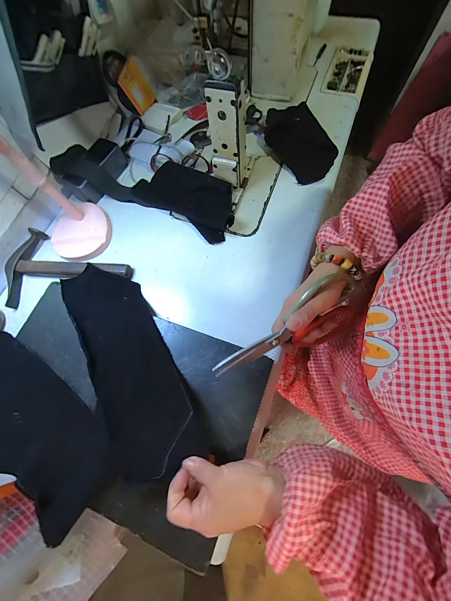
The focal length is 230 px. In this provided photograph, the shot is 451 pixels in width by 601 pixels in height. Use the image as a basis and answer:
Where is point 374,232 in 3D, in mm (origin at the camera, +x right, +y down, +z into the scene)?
(182, -83, 276)

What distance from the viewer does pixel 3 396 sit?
330 mm

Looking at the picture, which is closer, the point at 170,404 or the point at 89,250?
the point at 170,404

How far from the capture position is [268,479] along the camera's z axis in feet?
0.744

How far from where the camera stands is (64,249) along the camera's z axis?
0.430 meters

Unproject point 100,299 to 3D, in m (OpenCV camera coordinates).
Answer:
(-0.204, -0.001, 0.372)

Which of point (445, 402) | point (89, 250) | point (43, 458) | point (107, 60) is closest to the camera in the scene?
point (445, 402)

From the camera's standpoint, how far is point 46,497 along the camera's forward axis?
0.930 ft

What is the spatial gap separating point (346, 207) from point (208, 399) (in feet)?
1.019

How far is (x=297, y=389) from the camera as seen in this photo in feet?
1.405

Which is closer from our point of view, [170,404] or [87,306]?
[170,404]

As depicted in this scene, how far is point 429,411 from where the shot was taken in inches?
6.74

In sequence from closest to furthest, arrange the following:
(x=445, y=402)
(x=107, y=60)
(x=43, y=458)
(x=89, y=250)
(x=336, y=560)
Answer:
(x=445, y=402) < (x=336, y=560) < (x=43, y=458) < (x=89, y=250) < (x=107, y=60)

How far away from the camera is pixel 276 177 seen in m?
0.463

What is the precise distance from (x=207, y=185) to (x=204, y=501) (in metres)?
0.461

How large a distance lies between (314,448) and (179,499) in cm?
15.3

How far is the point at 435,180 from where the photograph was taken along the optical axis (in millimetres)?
254

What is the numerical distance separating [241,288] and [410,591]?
13.73 inches

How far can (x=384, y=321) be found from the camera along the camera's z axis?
0.226m

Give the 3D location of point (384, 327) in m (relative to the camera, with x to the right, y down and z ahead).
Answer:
(0.156, 0.027, 0.223)

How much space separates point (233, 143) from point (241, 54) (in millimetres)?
460

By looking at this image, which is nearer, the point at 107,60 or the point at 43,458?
the point at 43,458

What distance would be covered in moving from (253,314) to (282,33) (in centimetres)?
51.0
